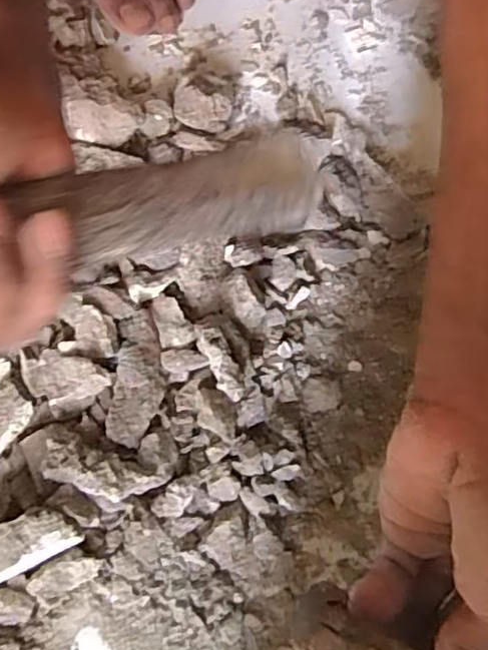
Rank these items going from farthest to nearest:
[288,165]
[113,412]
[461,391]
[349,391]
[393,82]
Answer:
[393,82] > [349,391] > [113,412] > [288,165] > [461,391]

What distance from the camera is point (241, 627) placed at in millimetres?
347

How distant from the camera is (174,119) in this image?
0.39m

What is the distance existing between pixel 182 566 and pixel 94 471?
0.237ft

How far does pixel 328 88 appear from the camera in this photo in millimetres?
417

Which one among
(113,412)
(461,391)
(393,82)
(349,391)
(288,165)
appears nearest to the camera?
(461,391)

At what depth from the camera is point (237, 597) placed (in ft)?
1.16

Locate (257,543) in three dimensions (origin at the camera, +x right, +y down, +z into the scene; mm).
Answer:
(6, 113, 347)

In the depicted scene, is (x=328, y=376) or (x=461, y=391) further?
(x=328, y=376)

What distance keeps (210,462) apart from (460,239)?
7.35 inches

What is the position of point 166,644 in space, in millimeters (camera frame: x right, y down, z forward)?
(-41, 166, 347)

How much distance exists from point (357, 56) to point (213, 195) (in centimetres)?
25.4

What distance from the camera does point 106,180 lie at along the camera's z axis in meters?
0.21

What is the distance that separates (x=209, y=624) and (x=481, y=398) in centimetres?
21.0

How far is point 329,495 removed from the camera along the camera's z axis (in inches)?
14.42

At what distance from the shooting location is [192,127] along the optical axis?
1.267 feet

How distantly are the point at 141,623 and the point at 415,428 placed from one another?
20.6 centimetres

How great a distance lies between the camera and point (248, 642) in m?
0.35

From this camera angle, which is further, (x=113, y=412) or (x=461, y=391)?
(x=113, y=412)

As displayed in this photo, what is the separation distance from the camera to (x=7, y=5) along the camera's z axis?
192 millimetres

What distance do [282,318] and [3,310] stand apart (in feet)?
0.71

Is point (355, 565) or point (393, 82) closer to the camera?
point (355, 565)

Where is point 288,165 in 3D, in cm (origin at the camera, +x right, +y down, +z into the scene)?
(1.6, -6.0, 24.2)
